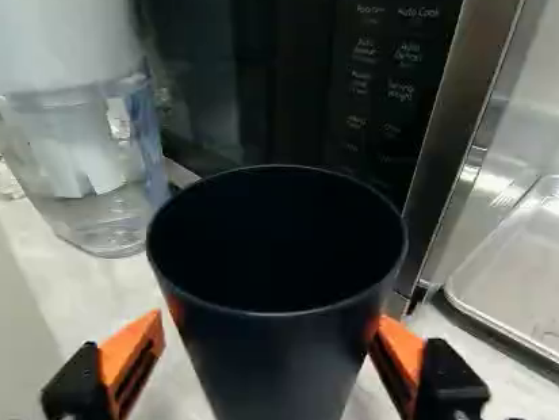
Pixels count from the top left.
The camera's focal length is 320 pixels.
Q: which one closer to camera, the point at [244, 45] or the dark tapered tumbler at [279, 369]?
A: the dark tapered tumbler at [279, 369]
Q: which one closer to camera, the point at [192, 306] or the point at [497, 239]?
A: the point at [192, 306]
Q: which one closer to camera, the point at [353, 394] or the point at [546, 320]?
A: the point at [353, 394]
Q: which one closer to camera, the point at [336, 394] or the point at [500, 197]?
A: the point at [336, 394]
